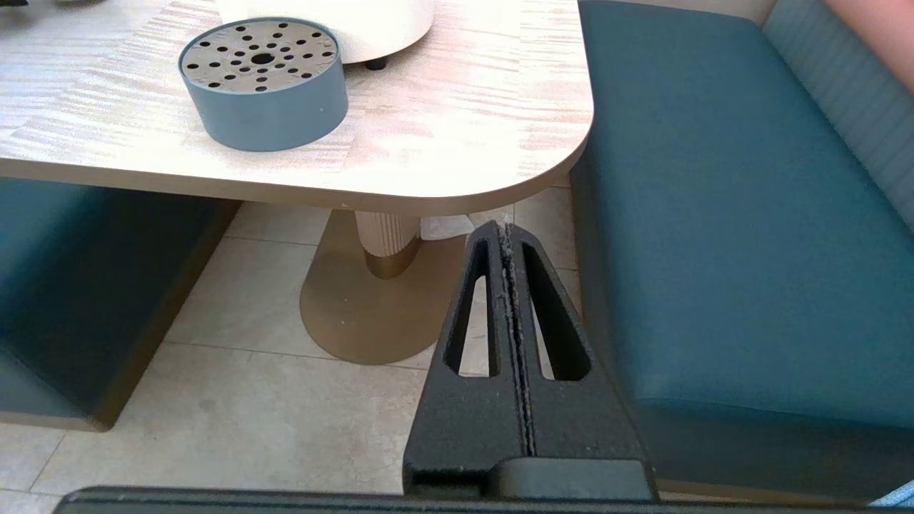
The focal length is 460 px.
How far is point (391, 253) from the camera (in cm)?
112.1
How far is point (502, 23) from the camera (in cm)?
51.1
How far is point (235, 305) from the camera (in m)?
1.101
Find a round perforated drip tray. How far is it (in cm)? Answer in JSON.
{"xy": [258, 56], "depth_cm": 36.3}
